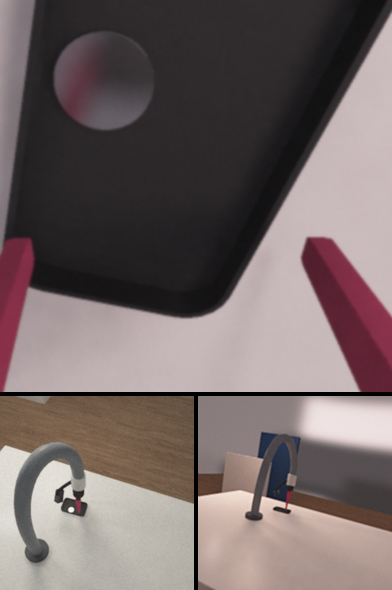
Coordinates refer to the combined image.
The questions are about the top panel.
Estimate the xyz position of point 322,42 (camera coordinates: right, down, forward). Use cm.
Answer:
(2.7, -3.4, 9.9)

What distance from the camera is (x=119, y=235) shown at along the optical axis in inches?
4.84

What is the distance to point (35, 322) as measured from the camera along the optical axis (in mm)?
145

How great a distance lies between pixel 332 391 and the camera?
0.183 m

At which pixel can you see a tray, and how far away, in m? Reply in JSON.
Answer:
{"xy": [205, 121], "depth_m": 0.106}

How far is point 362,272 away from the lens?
0.479 feet

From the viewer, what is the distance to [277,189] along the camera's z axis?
112 mm

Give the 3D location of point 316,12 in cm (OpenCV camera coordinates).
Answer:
(2.5, -3.9, 9.5)

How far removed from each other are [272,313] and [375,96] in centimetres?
7.9

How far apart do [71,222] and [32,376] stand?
0.083m

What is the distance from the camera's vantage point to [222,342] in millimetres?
160

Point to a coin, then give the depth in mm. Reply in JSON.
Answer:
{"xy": [103, 79], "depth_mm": 95}

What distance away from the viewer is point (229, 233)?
12.7 cm

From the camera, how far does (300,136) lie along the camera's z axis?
0.107 metres
